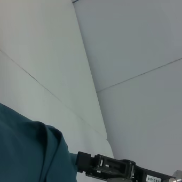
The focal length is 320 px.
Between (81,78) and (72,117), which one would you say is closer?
(72,117)

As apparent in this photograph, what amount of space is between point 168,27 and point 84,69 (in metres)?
0.30

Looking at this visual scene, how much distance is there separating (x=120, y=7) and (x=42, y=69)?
1.897 ft

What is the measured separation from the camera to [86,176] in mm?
671

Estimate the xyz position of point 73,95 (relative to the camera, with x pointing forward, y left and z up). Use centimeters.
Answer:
(80.6, 4.4, -1.2)

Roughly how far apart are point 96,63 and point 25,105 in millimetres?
622

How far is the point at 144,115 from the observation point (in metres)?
1.00

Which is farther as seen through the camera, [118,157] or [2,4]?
[118,157]

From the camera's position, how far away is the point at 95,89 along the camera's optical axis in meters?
1.09

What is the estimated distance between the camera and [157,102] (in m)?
1.00

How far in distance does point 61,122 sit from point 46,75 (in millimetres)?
105

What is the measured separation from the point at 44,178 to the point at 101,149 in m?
0.46

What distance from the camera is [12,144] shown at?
39.3 cm

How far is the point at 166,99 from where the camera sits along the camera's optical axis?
39.11 inches

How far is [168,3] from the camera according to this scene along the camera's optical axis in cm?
108.5

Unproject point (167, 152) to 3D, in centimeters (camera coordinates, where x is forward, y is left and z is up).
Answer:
(94.4, -21.8, -17.6)

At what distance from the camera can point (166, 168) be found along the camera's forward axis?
0.93m

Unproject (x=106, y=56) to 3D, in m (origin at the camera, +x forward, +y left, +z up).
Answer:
(1.118, -0.051, 0.119)

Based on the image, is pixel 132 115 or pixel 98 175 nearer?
pixel 98 175

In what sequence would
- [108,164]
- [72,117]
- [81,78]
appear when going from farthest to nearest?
[81,78]
[72,117]
[108,164]

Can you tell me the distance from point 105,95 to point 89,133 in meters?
0.28

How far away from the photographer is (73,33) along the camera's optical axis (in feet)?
3.49

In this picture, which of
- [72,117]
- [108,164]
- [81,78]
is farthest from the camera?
[81,78]
